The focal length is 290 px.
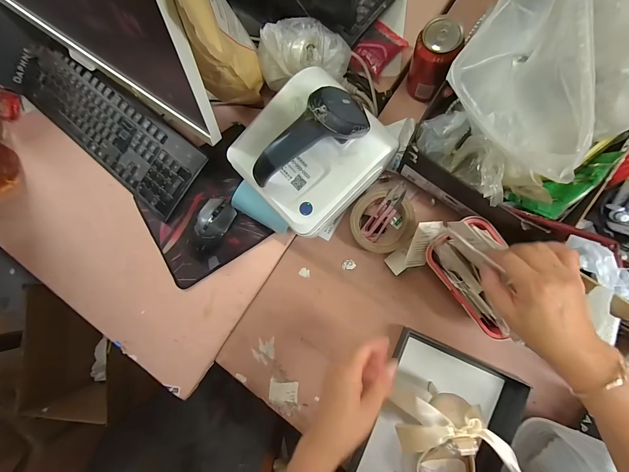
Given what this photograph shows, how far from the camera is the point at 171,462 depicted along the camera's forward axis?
1194 mm

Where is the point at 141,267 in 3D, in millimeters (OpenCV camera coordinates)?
(-325, 59, 540)

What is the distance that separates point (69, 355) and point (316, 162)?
1165 millimetres

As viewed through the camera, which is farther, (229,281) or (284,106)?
(229,281)

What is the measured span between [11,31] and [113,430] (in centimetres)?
129.8

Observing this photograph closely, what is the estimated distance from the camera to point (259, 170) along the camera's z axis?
362mm

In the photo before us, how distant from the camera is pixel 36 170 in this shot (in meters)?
0.593

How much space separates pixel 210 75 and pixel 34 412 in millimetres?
1187

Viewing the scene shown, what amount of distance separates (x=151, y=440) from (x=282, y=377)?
43.50 inches

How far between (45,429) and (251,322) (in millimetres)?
1001

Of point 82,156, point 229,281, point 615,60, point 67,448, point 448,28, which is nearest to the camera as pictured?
point 615,60

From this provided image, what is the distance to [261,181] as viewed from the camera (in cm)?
37.6

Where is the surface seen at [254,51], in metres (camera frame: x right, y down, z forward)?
(-0.097, -0.301, 0.468)

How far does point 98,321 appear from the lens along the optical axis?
1.794 ft

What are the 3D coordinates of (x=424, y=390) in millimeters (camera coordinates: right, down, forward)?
(171, 240, 448)

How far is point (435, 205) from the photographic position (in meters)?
0.481

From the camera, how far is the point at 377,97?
501mm

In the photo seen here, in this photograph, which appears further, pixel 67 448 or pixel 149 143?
pixel 67 448

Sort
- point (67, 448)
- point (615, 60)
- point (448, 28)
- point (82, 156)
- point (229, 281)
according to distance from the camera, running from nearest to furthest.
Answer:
point (615, 60)
point (448, 28)
point (229, 281)
point (82, 156)
point (67, 448)

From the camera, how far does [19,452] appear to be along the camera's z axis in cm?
90.3

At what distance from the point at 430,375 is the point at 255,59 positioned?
0.586 m

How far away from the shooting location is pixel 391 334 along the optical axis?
1.541ft

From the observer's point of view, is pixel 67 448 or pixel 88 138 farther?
pixel 67 448
